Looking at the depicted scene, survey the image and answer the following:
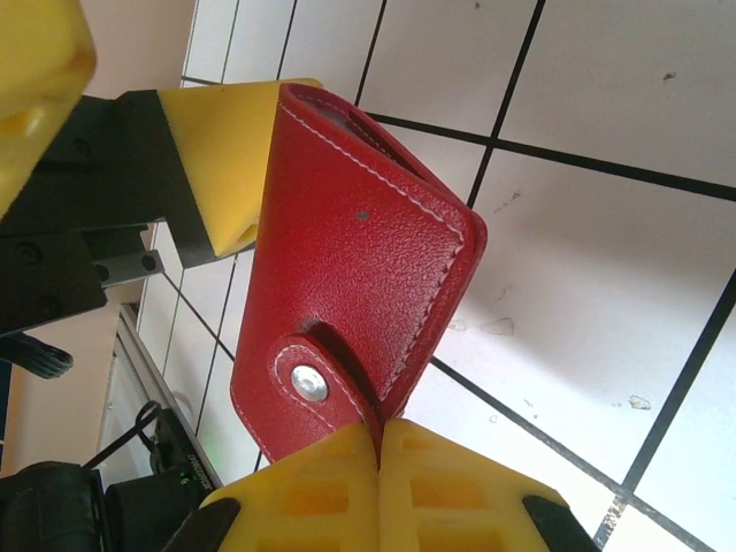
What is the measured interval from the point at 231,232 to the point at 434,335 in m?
0.095

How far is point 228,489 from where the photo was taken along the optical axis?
0.066 meters

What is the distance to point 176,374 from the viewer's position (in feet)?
1.475

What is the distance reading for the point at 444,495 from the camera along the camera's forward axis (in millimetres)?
71

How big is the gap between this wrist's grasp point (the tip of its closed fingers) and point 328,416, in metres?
0.012

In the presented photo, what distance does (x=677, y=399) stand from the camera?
0.140 m

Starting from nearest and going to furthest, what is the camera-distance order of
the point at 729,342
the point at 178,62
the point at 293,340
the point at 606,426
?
the point at 293,340 → the point at 729,342 → the point at 606,426 → the point at 178,62

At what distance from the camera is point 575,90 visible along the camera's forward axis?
168mm

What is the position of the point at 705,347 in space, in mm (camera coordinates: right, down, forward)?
(102, 20, 135)

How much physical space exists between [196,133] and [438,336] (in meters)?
0.110

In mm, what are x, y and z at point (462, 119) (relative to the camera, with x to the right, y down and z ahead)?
(43, -74, 206)

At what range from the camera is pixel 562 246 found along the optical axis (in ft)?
0.555

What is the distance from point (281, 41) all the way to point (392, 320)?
1.029 ft

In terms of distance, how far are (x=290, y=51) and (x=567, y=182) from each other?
23.3cm

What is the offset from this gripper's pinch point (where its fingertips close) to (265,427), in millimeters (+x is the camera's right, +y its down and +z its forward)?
(-27, 1, 17)

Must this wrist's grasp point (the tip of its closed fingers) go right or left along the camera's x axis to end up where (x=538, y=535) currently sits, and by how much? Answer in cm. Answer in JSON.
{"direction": "right", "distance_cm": 1.8}

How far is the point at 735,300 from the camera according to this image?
13.1 centimetres

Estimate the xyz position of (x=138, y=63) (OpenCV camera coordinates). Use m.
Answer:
(-0.251, -0.238, 0.494)

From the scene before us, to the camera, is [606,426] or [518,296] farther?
[518,296]

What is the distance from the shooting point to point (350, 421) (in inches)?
3.55

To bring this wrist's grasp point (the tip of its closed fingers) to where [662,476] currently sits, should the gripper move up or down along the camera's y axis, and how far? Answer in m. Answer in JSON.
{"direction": "down", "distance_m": 0.028}

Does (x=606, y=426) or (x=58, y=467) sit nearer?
(x=606, y=426)

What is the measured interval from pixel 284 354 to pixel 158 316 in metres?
0.457

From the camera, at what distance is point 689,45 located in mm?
142

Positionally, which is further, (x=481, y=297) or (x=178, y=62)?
(x=178, y=62)

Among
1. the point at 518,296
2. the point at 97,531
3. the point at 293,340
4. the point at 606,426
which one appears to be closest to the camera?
the point at 293,340
